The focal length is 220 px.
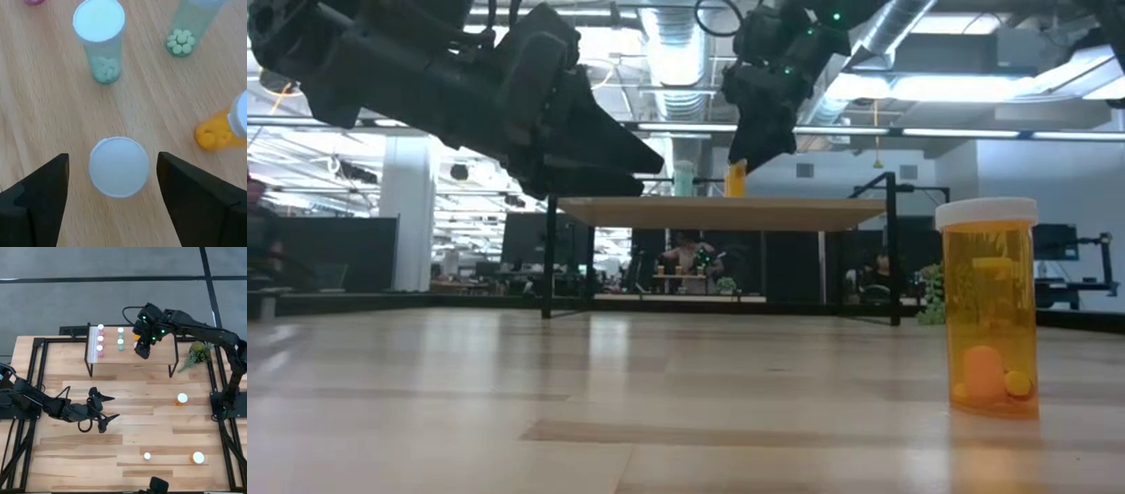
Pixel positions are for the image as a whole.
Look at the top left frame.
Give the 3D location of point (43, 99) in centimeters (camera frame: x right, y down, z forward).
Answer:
(-6.2, -1.8, 16.6)

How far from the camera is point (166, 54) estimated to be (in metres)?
0.176

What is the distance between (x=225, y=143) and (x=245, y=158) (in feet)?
0.072

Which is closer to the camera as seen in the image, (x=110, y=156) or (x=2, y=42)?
(x=110, y=156)

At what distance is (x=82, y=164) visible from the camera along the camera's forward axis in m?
0.157

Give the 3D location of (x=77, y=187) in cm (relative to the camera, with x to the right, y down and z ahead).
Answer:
(-3.3, 4.5, 15.4)

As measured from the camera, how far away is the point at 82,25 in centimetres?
11.0

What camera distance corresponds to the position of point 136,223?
150 millimetres

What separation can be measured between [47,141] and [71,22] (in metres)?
0.100

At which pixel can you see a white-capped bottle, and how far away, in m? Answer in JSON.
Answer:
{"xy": [119, 166], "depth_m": 0.097}

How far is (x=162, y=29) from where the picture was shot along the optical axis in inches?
7.08

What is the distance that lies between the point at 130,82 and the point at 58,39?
0.069 meters

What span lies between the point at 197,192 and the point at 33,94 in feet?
0.454

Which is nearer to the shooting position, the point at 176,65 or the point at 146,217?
the point at 146,217

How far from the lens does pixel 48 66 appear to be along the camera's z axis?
171mm

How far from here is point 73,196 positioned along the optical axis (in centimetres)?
15.2

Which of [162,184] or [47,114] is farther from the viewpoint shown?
[47,114]

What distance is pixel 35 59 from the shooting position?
0.173 m
